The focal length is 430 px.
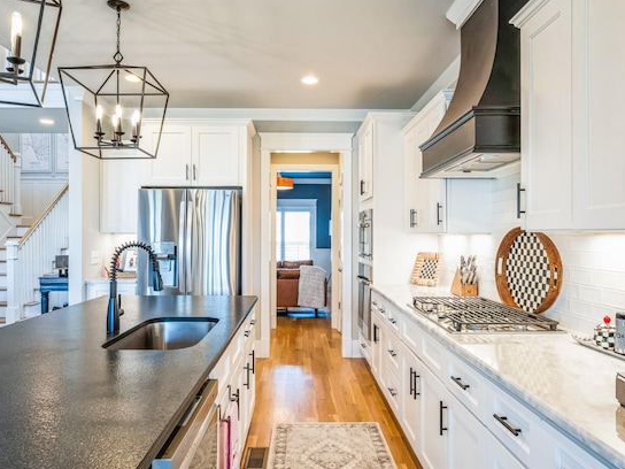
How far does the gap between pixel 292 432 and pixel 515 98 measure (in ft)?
7.81

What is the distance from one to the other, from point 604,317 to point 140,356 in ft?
5.86

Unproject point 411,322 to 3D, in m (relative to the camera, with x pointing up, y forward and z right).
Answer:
(-0.50, 2.50, 0.57)

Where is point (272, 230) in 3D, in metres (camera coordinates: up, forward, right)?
(0.06, 5.96, -0.55)

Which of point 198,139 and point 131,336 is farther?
point 198,139

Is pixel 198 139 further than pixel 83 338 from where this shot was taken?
Yes

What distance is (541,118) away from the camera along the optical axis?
1.70 m

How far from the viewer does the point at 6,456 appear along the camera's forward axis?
31.4 inches

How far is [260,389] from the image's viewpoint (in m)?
3.72

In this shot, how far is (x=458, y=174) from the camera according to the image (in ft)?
8.83

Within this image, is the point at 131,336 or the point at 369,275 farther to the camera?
the point at 369,275

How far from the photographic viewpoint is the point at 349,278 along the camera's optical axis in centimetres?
480

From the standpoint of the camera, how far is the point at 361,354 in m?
4.74

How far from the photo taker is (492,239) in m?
2.90

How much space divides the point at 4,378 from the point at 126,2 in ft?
6.94

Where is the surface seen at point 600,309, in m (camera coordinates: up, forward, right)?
(-0.32, 1.88, 1.22)

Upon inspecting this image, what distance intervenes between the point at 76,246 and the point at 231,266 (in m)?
1.44

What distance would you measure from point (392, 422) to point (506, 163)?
1.93 metres

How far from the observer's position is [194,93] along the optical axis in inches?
158

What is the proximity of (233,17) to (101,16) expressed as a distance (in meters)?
0.81

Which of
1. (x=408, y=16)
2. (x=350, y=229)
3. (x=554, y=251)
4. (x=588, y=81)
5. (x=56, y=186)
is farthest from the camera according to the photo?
(x=56, y=186)

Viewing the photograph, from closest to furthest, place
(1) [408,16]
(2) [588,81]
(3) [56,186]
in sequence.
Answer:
1. (2) [588,81]
2. (1) [408,16]
3. (3) [56,186]

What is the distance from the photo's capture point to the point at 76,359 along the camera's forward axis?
1433 millimetres
